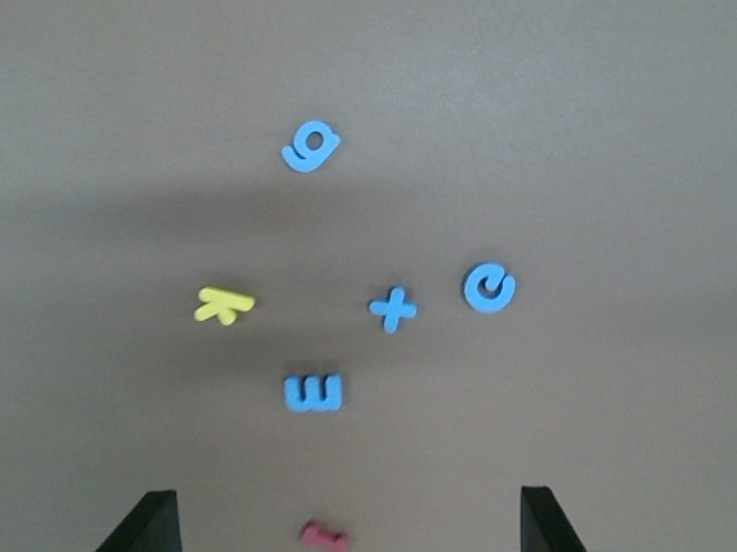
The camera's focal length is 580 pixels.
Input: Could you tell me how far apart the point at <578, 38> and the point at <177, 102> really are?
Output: 0.242 meters
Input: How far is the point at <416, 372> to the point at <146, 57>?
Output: 0.256 meters
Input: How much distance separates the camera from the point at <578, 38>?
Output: 0.342 meters
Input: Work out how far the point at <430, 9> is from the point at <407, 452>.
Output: 0.285 meters
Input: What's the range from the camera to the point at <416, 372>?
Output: 0.388 meters
